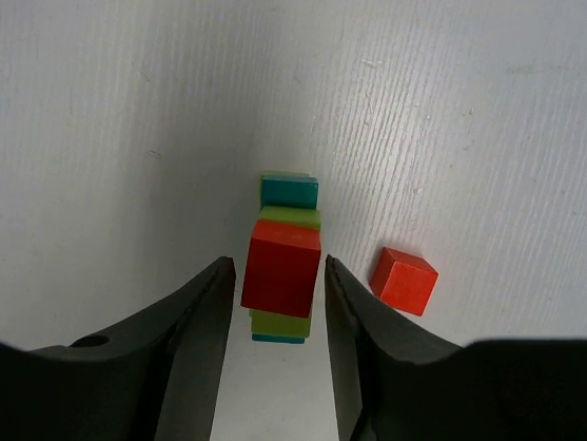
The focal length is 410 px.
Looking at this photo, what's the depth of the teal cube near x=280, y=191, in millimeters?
around 178 millimeters
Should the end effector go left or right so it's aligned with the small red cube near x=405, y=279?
right
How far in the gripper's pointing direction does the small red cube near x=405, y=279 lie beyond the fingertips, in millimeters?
around 30 millimeters
